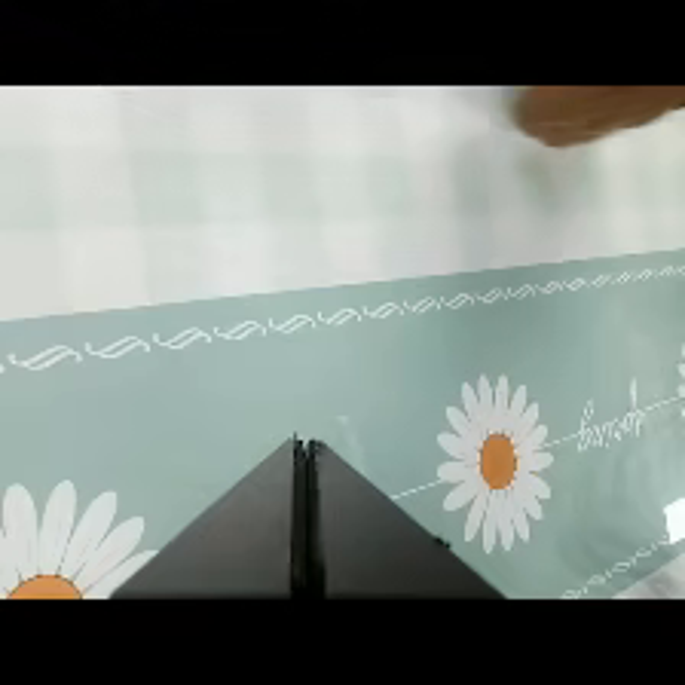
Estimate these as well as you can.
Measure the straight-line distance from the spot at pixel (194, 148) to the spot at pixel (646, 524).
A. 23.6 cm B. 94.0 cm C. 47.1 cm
C
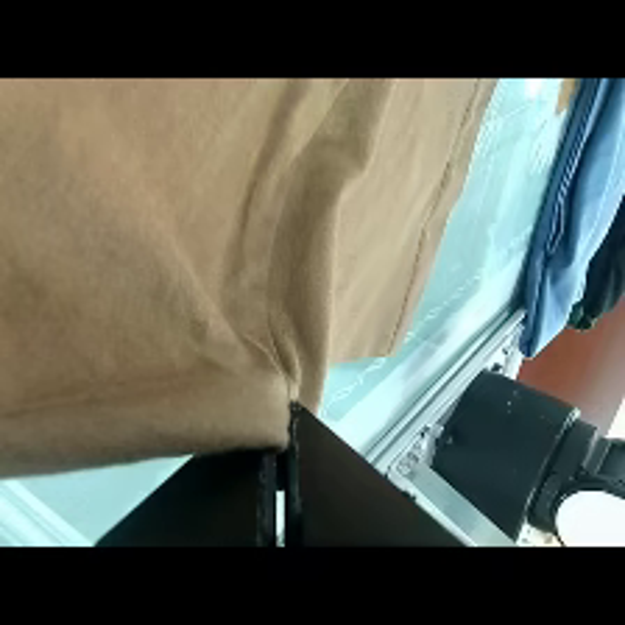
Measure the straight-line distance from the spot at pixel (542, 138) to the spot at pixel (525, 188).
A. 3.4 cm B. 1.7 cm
A
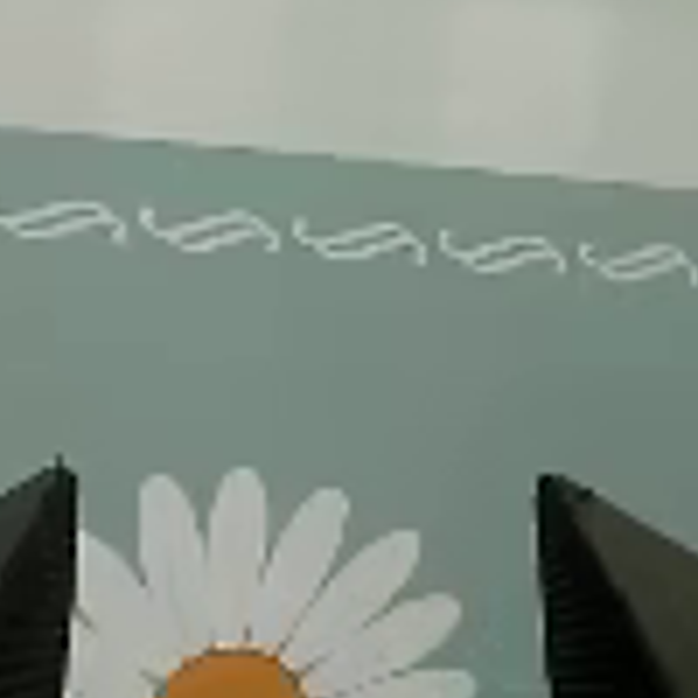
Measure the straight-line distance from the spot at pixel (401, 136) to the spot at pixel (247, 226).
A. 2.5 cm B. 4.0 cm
B
